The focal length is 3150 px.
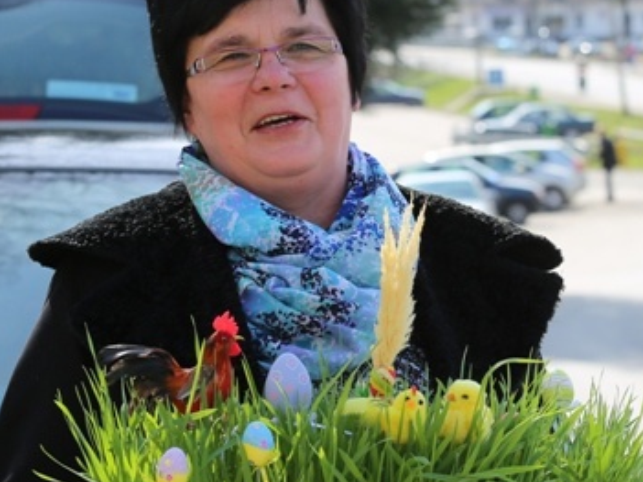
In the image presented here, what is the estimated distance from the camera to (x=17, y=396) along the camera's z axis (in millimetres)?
3910

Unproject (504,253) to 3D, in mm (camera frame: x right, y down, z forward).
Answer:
(244, 17, 4186)

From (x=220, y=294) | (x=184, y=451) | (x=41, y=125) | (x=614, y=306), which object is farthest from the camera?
(x=614, y=306)

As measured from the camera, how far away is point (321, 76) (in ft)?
13.2

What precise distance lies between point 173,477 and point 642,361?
2288cm

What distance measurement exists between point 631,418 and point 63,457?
768 millimetres

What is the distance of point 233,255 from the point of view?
397 cm

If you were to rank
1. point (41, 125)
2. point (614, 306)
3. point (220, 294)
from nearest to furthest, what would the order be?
point (220, 294) < point (41, 125) < point (614, 306)

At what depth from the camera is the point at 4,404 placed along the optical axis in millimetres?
3918

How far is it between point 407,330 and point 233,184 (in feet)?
1.94

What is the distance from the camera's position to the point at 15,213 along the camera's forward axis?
6.79 metres

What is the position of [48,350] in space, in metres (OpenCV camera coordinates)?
(-0.34, 0.14, 3.92)

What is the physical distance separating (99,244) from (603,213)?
6360cm

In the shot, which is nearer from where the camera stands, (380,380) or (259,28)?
(380,380)

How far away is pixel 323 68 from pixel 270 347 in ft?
1.25

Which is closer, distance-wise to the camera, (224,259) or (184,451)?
(184,451)

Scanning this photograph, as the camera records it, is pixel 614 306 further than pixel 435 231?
Yes

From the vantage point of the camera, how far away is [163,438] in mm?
3265

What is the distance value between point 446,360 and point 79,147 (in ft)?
10.7

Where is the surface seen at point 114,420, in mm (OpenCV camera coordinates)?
(-223, 193, 3392)

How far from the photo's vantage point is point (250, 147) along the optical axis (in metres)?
3.98

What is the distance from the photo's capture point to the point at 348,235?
3.98 m

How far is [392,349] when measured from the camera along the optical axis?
343 centimetres
